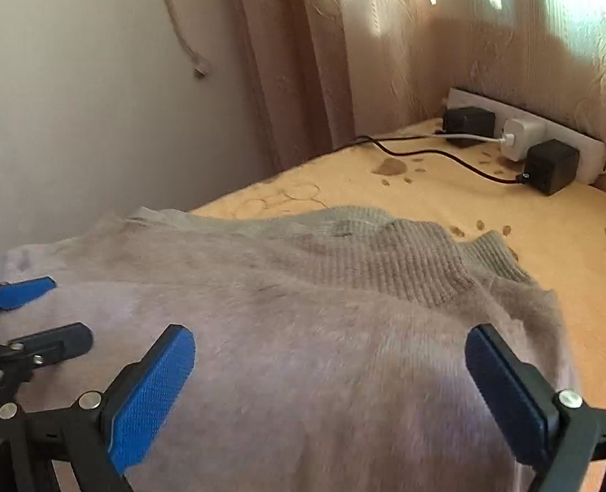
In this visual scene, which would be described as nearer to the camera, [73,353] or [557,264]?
[73,353]

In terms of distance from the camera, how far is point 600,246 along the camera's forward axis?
0.212m

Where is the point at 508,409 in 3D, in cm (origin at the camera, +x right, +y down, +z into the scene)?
(5.4, 4.5, 7.1)

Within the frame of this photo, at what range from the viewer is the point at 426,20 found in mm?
398

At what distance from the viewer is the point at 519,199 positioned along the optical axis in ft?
0.932

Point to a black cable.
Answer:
(424,150)

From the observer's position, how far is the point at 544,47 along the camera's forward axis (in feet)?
0.841

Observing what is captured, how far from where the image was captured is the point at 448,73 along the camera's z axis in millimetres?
431

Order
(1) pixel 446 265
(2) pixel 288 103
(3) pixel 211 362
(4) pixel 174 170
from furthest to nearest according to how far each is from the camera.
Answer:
(4) pixel 174 170
(2) pixel 288 103
(1) pixel 446 265
(3) pixel 211 362

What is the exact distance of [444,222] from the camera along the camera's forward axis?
0.282 m

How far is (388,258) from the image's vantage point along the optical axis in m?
0.214

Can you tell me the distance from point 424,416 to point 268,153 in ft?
3.151

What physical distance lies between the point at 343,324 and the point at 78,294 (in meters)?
0.177

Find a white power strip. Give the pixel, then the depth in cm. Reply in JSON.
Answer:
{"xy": [589, 144], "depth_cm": 25.8}

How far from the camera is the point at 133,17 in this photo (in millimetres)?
661

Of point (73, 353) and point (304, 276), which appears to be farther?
point (304, 276)

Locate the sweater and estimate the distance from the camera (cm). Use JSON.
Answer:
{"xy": [335, 351], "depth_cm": 13.7}

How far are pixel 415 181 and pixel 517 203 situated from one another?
113 millimetres

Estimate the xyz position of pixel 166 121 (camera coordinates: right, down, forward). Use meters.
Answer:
(-0.392, -0.345, 0.859)

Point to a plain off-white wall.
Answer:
[32, 48]

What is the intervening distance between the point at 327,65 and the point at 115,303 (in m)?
0.559
